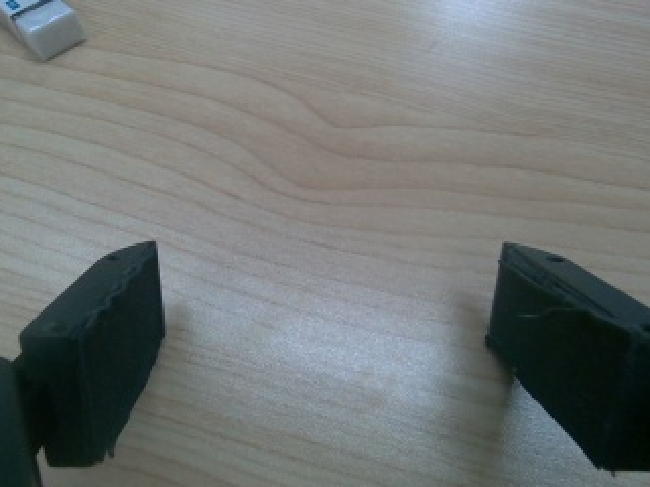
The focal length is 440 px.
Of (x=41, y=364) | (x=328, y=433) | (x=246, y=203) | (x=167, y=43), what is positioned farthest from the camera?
(x=167, y=43)

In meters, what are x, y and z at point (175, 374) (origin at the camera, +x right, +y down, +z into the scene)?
(-0.034, 0.030, 0.097)

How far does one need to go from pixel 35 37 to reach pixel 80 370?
129 millimetres

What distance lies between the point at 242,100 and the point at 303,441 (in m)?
0.101

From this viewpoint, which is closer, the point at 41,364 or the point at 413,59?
the point at 41,364

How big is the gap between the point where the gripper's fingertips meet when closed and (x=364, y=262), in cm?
1.1

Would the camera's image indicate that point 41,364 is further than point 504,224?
No

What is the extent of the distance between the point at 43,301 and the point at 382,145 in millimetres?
101

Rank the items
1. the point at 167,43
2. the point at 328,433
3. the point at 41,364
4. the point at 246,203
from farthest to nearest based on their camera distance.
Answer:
the point at 167,43, the point at 246,203, the point at 328,433, the point at 41,364

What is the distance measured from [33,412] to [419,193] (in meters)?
0.102

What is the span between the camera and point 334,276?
0.111 m

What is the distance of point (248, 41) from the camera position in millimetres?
152

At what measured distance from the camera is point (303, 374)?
0.099 meters

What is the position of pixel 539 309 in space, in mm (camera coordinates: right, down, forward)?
(36, 11, 78)

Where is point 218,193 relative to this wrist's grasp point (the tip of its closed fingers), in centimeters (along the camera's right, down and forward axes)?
(-2.9, -2.2, 0.8)

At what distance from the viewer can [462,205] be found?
124mm

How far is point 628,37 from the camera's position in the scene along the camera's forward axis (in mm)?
164

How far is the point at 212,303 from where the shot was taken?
106 millimetres

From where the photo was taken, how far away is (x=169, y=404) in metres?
0.094

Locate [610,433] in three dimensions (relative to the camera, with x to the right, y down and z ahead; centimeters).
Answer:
(4.1, 2.7, 6.7)

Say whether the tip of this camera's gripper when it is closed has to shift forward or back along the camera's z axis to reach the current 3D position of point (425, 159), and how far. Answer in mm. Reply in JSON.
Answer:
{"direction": "forward", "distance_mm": 19}

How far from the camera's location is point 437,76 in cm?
14.9

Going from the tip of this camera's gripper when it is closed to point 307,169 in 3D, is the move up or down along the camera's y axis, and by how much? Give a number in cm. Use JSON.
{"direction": "up", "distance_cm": 3.0}

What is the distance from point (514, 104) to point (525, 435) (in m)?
0.099

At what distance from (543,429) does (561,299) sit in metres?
0.041

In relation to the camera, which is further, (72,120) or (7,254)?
(72,120)

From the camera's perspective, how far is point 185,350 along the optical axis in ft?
0.327
